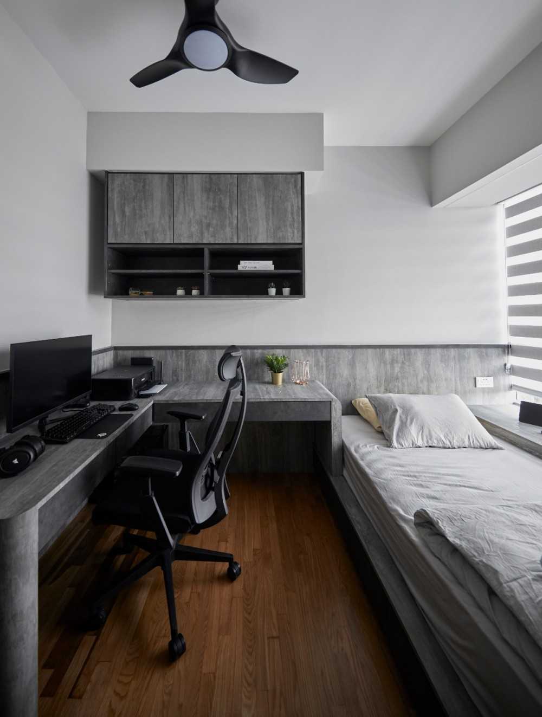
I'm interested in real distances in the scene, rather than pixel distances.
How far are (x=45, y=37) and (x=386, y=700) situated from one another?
11.1 feet

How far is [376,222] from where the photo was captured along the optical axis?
3186 mm

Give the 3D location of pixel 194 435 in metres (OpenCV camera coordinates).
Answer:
(-0.66, 0.66, 3.15)

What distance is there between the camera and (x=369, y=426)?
9.17 feet

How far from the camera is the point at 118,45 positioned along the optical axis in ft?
6.69

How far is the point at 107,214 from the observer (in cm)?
272

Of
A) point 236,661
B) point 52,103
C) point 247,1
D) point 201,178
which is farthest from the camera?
point 201,178

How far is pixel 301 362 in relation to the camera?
3.04 meters

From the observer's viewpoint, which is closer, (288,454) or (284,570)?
(284,570)

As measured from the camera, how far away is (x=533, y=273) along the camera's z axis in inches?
113

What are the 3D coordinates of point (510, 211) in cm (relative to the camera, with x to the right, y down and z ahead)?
(201, -123, 309)

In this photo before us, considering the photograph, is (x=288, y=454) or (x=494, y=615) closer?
(x=494, y=615)

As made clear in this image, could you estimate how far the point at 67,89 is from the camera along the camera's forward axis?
2.41m

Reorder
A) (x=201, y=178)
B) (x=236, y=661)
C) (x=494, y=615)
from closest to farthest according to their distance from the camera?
(x=494, y=615) → (x=236, y=661) → (x=201, y=178)

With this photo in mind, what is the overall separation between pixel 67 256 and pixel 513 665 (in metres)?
2.83

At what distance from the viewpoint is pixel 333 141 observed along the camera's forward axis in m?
3.10

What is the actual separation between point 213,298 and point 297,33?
1.66 m

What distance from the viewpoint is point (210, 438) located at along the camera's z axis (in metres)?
1.46

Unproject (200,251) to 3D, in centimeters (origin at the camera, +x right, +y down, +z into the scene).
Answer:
(-56, -86, 294)

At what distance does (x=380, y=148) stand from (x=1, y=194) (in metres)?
2.84

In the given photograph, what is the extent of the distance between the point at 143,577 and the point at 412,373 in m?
2.50

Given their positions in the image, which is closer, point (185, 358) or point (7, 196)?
point (7, 196)

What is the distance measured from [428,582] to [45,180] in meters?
2.73
